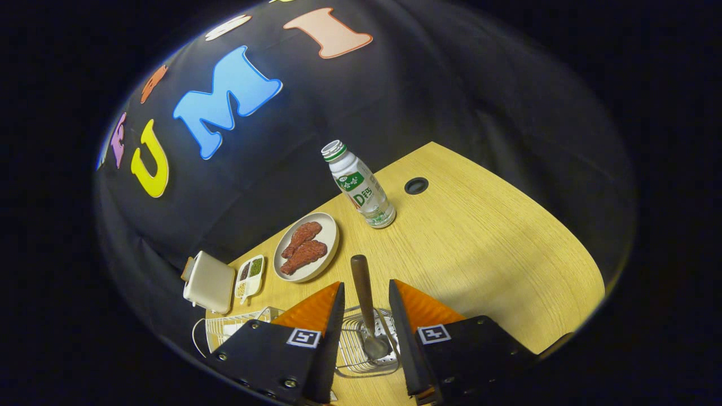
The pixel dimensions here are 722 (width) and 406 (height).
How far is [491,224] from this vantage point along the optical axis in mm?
237

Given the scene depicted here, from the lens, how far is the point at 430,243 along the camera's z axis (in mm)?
277

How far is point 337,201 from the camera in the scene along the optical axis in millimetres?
515

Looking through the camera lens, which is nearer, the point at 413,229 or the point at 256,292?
the point at 413,229

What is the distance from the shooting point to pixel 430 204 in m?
0.34

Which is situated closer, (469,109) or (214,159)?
(214,159)

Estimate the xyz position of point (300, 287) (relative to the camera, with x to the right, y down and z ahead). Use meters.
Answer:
(-0.139, 0.185, 0.340)

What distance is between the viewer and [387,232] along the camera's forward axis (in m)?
0.34

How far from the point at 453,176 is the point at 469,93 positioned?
389 millimetres

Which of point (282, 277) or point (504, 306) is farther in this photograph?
point (282, 277)

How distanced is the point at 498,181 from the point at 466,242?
0.506 feet

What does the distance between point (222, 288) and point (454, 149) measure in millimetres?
926

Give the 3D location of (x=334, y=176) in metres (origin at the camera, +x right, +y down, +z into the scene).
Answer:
(-0.050, -0.060, 0.276)

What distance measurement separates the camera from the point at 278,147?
0.44m

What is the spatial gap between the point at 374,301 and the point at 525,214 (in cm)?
28.1

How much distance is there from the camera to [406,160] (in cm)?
49.2

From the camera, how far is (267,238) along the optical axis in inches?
22.88
